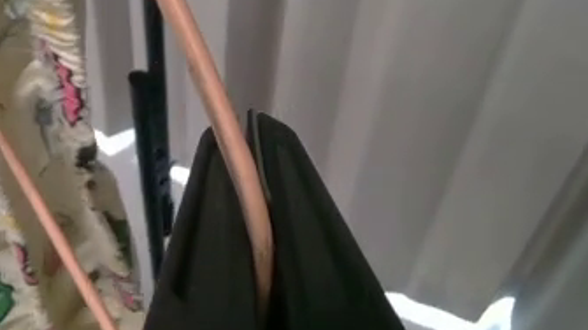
* **distance between point (186, 92) and point (567, 79) (centimeters):** 77.8
* **point (546, 306) camera distance (centimeters):** 113.8
* **point (548, 299) z-depth (centimeters):** 113.1
* **point (436, 88) camera range (centimeters):** 99.4
* **lens-to-point (186, 92) distance (centimeters):** 131.7
* **point (548, 299) ↔ point (390, 97) distance (centimeters):** 47.3
* **nearer item, point (390, 97) vs point (443, 272):** point (390, 97)
